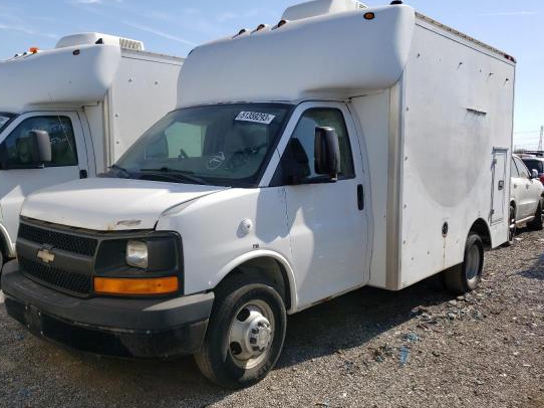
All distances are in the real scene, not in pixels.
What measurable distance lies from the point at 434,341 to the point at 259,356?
195cm

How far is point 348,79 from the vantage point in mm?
4691

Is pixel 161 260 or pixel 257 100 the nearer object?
pixel 161 260

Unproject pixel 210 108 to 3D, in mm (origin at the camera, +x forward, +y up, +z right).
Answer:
(4945, 901, -580)

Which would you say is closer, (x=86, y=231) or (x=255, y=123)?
(x=86, y=231)

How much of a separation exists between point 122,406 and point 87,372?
659mm

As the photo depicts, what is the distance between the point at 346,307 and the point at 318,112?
2.42 meters

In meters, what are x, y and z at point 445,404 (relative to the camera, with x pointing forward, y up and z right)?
(3.89, -1.46, 1.27)

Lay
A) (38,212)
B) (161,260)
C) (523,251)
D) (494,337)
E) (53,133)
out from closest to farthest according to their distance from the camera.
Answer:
(161,260) → (38,212) → (494,337) → (53,133) → (523,251)

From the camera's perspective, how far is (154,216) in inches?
135

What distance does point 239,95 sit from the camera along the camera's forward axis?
501 cm

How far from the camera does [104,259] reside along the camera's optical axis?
137 inches

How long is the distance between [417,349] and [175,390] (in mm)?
2265

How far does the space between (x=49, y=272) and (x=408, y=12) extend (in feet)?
12.3

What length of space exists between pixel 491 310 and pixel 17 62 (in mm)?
6941

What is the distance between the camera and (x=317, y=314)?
576 cm

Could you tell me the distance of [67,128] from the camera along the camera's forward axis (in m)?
7.13

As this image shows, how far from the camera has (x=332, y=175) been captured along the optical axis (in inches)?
172

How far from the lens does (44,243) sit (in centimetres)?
397

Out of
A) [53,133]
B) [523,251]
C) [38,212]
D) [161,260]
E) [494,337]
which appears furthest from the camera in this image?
[523,251]

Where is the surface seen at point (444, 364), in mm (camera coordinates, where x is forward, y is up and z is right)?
(4583, -1381, 1485)

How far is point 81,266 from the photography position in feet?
11.7

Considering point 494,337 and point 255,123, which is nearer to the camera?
point 255,123
